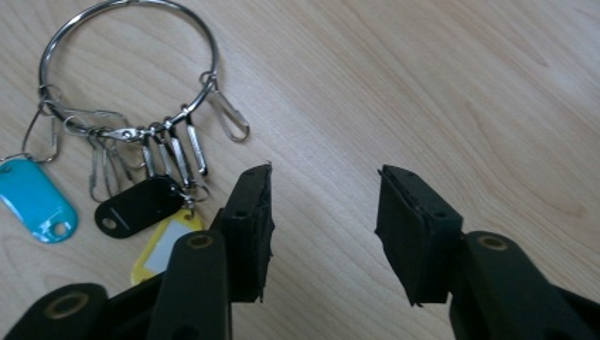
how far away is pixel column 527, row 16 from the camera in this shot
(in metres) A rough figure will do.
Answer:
about 0.20 meters
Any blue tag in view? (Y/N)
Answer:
Y
